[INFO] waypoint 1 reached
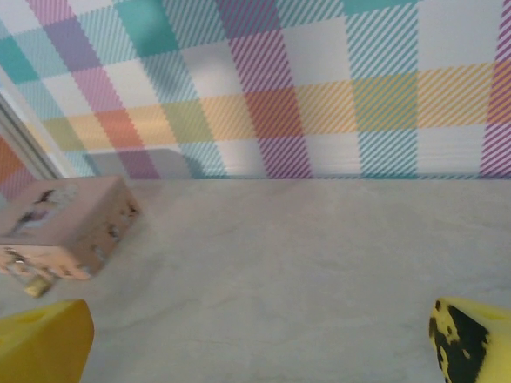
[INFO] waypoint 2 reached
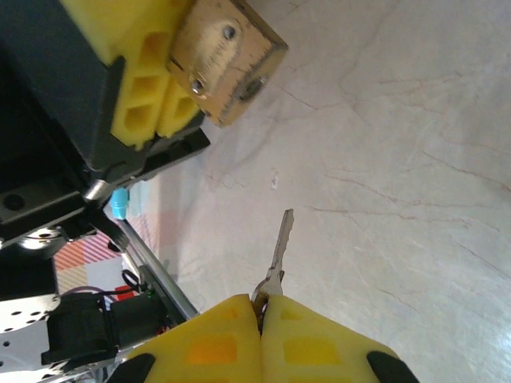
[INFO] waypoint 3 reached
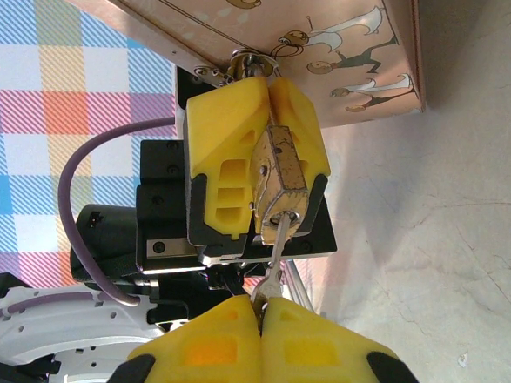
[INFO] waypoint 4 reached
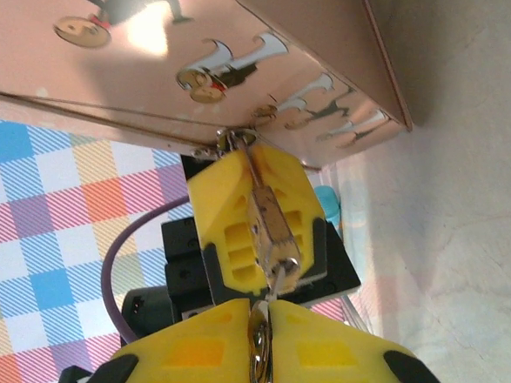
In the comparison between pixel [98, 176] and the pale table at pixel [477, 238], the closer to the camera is the pale table at pixel [477, 238].
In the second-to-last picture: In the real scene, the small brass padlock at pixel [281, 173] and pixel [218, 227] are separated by 4.4 centimeters, point to point.
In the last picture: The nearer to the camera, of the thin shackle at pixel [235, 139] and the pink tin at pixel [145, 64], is the pink tin.
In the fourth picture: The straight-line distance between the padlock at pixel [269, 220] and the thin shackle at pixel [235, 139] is 4.8 centimeters.
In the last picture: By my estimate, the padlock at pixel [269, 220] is 11.5 centimeters from the camera.
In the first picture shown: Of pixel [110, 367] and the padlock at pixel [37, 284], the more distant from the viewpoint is the padlock at pixel [37, 284].
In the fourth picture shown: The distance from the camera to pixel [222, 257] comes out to 14.2 centimeters.
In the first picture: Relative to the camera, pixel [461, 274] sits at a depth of 39.6 centimeters.
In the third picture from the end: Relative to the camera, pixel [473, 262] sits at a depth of 11.0 centimeters.
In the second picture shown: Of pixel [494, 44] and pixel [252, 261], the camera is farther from pixel [252, 261].
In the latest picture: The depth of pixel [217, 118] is 13.9 centimeters.
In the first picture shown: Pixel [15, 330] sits 7.4 centimeters from the camera.
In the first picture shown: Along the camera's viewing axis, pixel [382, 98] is 49.8 centimeters out.
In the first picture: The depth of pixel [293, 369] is 36.5 centimeters.
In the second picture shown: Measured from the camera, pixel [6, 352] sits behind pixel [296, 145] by 16.2 centimeters.
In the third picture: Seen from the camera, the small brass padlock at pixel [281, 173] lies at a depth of 10.6 centimeters.
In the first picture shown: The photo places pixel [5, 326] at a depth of 7.6 centimeters.
